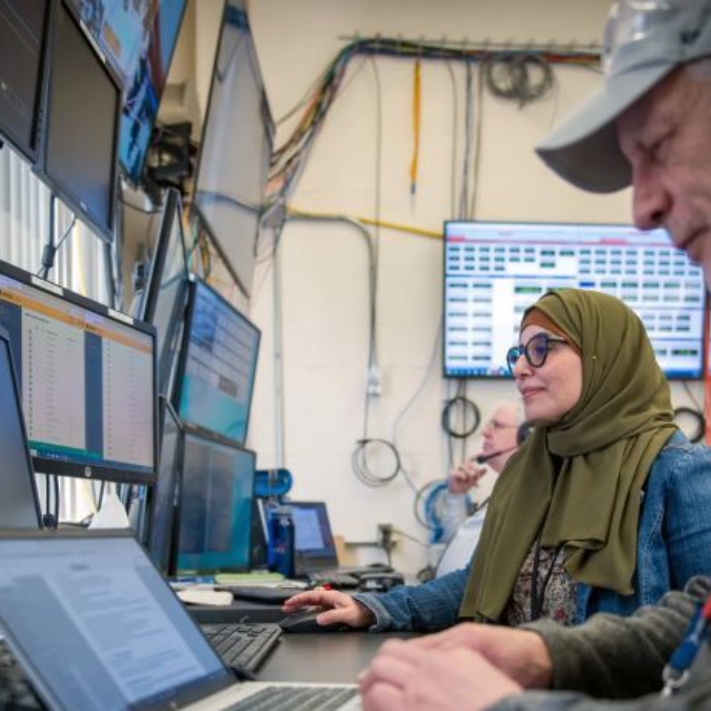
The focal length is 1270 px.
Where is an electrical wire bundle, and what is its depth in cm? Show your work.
Location: (333, 78)
Endpoints: (277, 149), (598, 56)
Size in the image = sqrt((598 - 277)^2 + (149 - 56)^2) = 334 px
Physical size: about 116.3 cm
Distance from the camera = focal length * physical size / size in the image = 1270 * 116.3 / 334 = 442.2 cm
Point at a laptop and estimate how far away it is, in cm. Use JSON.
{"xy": [146, 662], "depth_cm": 111.8}
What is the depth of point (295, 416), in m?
4.32
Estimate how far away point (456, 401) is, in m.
4.38
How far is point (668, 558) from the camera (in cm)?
203.7
